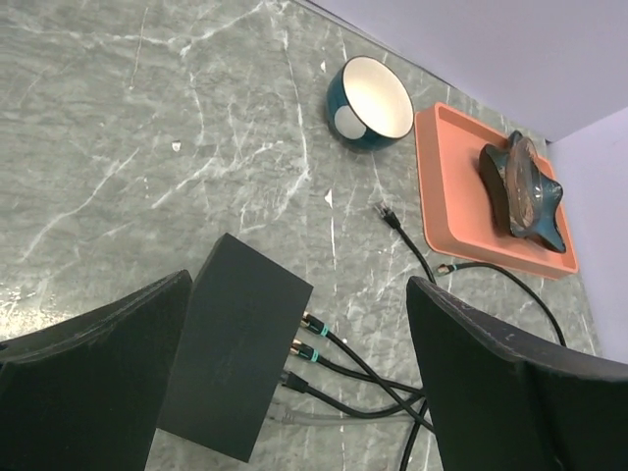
* **lens-to-spot at pixel (502, 160) distance (centimeters):** 57.9
* **nearer the camera, the spot at pixel (349, 438) or the spot at pixel (120, 275):** spot at pixel (120, 275)
* **camera-to-spot at pixel (111, 120) distance (centimeters):** 34.0
* **the spot at pixel (120, 275) distance from the spot at pixel (111, 120) (centimeters):** 14.1
* **the spot at pixel (349, 438) → the spot at pixel (502, 160) length (centimeters):** 45.2
